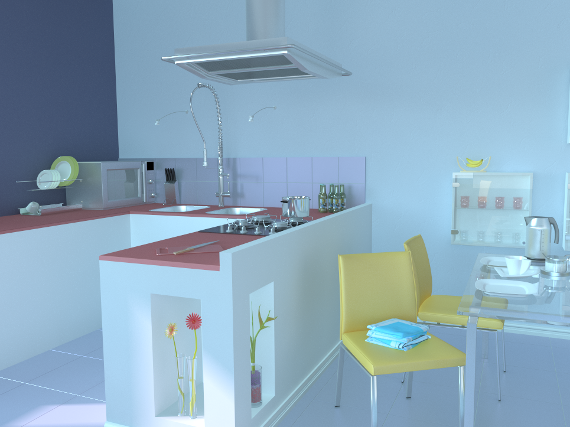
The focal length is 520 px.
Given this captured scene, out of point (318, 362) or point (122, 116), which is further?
point (122, 116)

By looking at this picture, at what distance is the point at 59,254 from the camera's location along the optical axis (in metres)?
3.16

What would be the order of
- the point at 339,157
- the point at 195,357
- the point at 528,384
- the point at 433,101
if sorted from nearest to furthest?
1. the point at 195,357
2. the point at 528,384
3. the point at 433,101
4. the point at 339,157

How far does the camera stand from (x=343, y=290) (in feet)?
7.46

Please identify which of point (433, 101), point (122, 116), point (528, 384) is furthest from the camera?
point (122, 116)

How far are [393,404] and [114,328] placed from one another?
1.28 metres

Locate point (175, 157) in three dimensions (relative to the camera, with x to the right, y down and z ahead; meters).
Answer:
(-0.89, -0.45, 4.24)

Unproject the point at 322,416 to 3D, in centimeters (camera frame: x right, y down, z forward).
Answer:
(16, 89, 230)

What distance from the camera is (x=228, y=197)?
160 inches

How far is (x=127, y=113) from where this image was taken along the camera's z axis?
438cm

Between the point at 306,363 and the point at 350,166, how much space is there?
1.56 meters

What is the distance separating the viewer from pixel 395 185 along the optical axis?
140 inches

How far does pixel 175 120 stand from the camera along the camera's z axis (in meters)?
4.20

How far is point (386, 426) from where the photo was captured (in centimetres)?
221

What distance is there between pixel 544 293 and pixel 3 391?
8.22ft

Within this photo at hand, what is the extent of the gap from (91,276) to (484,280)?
7.94 ft

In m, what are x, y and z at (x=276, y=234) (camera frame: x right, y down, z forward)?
(-0.04, 0.09, 2.26)

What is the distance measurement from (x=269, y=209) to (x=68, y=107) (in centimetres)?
172

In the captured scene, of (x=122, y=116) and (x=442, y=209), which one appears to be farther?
(x=122, y=116)

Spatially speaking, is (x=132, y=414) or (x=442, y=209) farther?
(x=442, y=209)

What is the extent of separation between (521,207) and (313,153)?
142cm

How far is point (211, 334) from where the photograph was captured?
74.8 inches

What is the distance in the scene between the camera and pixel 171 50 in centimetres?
414
